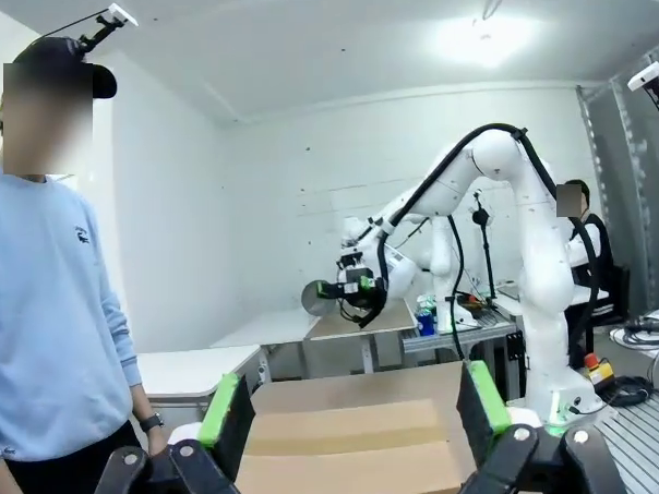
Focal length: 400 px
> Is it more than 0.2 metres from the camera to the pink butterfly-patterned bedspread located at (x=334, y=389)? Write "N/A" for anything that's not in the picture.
N/A
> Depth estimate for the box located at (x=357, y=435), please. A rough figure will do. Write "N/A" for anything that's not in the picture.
about 0.5 metres
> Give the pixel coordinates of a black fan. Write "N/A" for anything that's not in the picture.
N/A
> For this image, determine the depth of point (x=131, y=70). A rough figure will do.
about 2.1 metres
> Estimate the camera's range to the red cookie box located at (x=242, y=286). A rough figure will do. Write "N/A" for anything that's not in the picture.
N/A
